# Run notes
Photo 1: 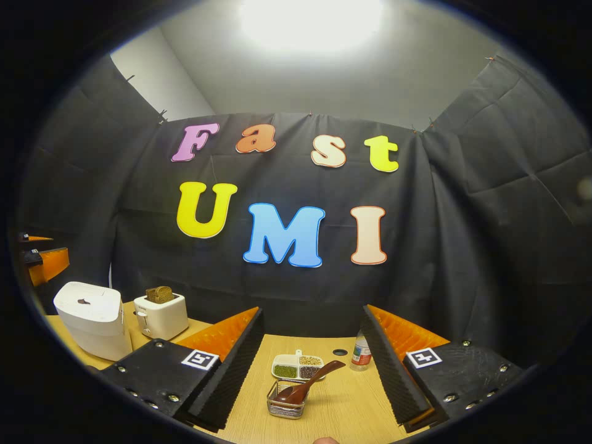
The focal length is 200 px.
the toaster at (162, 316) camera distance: 0.480 metres.
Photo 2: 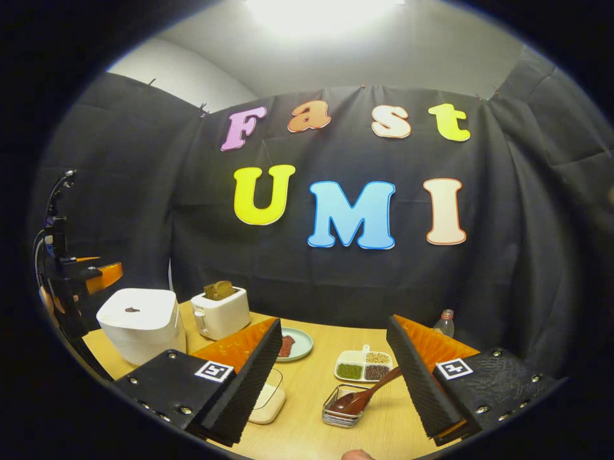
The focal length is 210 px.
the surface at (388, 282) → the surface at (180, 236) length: 1.201 metres.
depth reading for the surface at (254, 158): 0.990 metres.
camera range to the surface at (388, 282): 0.733 metres.
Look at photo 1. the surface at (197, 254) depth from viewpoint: 0.878 metres.
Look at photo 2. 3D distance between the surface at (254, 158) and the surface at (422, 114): 0.897 metres.
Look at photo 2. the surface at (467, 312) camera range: 0.560 metres.
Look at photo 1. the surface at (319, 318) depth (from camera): 0.773 metres.
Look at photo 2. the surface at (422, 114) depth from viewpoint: 0.753 metres.
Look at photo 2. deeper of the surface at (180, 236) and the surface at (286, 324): The surface at (180, 236).
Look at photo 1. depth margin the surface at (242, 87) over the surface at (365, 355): 1.492 metres.
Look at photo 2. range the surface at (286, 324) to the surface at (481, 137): 1.320 metres.
